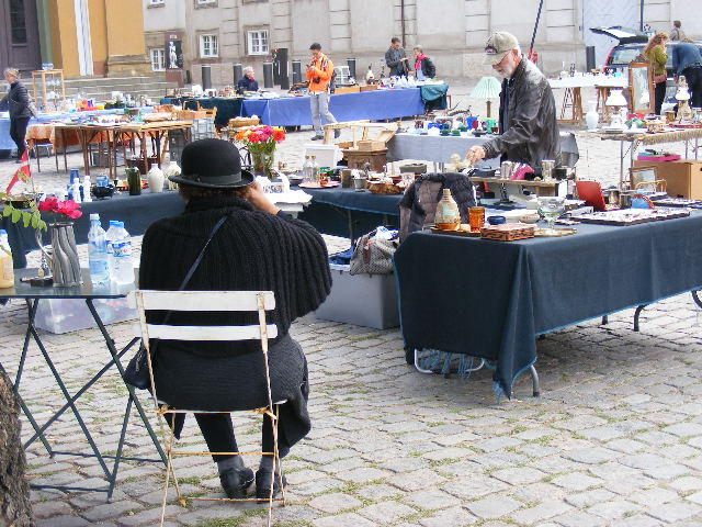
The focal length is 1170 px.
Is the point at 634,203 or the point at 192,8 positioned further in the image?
the point at 192,8

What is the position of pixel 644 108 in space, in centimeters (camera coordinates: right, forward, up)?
(321, 1277, 170)

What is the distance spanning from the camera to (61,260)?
4.89 metres

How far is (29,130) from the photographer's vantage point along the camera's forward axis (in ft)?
56.2

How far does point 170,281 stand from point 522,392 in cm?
241

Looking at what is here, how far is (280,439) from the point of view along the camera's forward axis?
4.43 m

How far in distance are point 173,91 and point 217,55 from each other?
17888 mm

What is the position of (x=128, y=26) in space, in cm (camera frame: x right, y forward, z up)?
(-513, 2702, 546)

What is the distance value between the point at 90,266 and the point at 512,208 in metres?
2.94

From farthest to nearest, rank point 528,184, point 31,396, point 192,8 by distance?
1. point 192,8
2. point 528,184
3. point 31,396

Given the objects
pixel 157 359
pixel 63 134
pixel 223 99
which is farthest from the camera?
pixel 223 99

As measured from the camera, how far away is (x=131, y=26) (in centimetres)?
2706

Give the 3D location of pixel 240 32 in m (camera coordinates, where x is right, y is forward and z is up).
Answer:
(-3.80, 40.31, 7.96)

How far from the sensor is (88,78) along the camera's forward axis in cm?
2655

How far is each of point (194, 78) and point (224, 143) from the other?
123 ft

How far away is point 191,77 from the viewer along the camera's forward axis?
136 ft

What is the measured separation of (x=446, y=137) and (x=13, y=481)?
27.8 ft

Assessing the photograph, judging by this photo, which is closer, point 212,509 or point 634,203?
point 212,509

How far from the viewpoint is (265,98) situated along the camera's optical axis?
69.8 feet

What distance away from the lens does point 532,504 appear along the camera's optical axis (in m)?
4.45

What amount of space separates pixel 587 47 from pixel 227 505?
25481 millimetres

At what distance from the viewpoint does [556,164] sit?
25.1ft

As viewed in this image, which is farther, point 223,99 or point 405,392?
point 223,99
